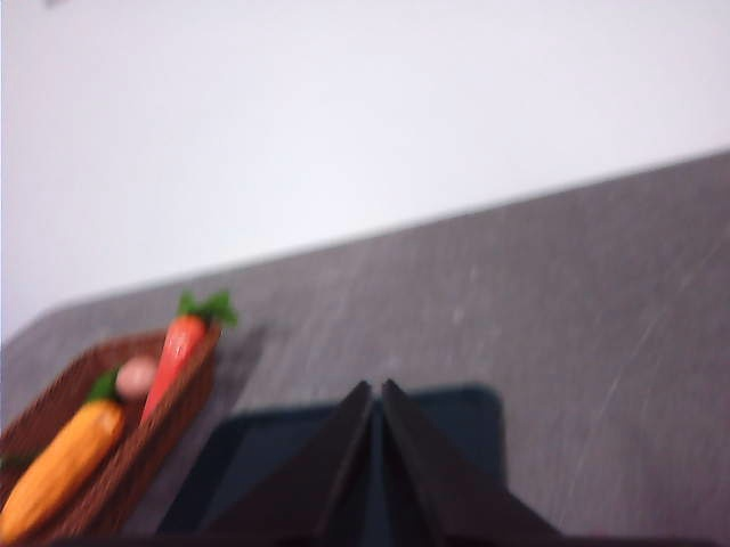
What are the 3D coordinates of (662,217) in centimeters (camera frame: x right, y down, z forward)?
(32.3, -6.2, 58.1)

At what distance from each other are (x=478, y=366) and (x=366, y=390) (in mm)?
363

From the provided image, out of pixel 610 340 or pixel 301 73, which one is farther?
pixel 301 73

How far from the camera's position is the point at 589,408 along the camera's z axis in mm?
382

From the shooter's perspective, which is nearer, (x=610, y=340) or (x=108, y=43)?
(x=610, y=340)

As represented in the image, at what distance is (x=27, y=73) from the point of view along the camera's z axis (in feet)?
2.573

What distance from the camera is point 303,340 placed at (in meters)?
0.599

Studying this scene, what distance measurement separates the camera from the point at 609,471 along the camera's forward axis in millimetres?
332

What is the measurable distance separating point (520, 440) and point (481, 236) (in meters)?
0.353

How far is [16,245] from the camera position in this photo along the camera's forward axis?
3.159 feet

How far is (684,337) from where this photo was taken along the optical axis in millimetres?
411

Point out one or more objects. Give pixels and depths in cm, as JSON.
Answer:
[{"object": "corn", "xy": [59, 467], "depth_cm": 45.5}]

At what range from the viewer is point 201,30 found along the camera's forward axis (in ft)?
2.322

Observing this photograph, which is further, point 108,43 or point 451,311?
point 108,43

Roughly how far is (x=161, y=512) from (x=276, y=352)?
209mm

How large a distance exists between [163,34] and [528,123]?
0.519m

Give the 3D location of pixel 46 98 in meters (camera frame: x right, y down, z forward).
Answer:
(-0.509, -0.270, 0.800)

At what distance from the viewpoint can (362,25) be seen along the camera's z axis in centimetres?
66.7
